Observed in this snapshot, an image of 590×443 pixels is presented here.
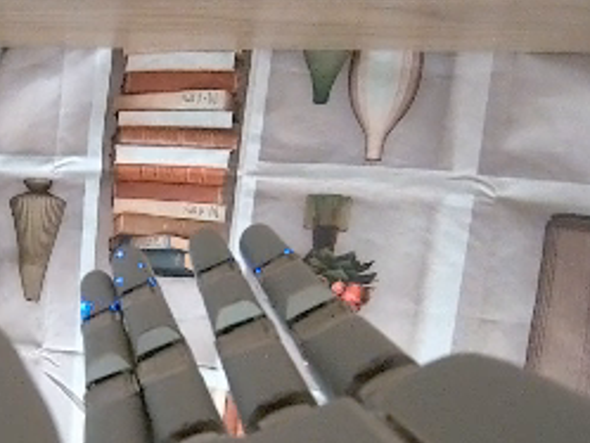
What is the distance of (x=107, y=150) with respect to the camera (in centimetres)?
56.3

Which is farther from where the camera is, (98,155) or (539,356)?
(98,155)

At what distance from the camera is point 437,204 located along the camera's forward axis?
0.532 meters

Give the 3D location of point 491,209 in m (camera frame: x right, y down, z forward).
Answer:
(0.155, -0.004, 0.530)

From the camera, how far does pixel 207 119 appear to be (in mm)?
554

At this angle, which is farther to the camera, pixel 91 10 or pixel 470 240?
pixel 470 240

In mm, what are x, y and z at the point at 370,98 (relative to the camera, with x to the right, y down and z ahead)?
(59, -98, 545)

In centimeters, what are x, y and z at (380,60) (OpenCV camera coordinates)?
(6.6, -12.9, 55.0)

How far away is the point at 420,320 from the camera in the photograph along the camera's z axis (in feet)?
1.719

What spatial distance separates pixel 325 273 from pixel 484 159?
15.3cm

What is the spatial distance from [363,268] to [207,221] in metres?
0.154

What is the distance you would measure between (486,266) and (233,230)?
0.220 m

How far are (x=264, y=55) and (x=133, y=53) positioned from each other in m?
0.137

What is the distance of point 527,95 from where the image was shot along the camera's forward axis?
540 mm

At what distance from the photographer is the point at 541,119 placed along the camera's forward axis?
53.6 cm

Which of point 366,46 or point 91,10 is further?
point 366,46

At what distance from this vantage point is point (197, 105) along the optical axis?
0.556 metres

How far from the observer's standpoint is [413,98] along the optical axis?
54.3 centimetres

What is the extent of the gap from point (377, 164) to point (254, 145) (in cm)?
11.3

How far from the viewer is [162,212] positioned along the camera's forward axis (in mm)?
553

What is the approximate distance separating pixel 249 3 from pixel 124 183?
0.208 meters
